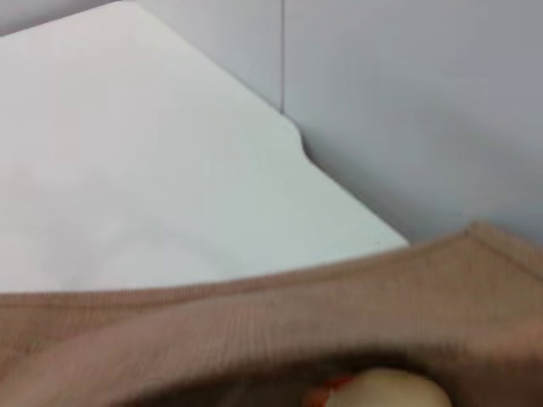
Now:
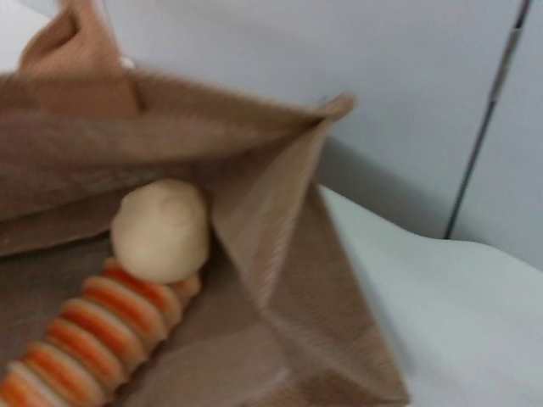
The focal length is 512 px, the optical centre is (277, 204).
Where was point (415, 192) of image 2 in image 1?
out of view
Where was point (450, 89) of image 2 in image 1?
out of view
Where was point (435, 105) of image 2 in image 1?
out of view
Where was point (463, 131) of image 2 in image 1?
out of view
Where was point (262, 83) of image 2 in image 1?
[472, 194]
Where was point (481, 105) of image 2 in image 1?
out of view
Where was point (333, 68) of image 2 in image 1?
out of view
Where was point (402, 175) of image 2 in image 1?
out of view
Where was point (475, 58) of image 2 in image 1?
out of view
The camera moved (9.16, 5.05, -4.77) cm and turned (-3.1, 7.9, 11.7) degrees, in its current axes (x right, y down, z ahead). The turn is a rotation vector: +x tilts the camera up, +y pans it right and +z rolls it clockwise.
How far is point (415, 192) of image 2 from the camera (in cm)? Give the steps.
Match in image 1: out of view, so can't triangulate
Depth ≈ 38.1 cm
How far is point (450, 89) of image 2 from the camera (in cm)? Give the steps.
Match in image 1: out of view, so can't triangulate
Depth ≈ 30.8 cm
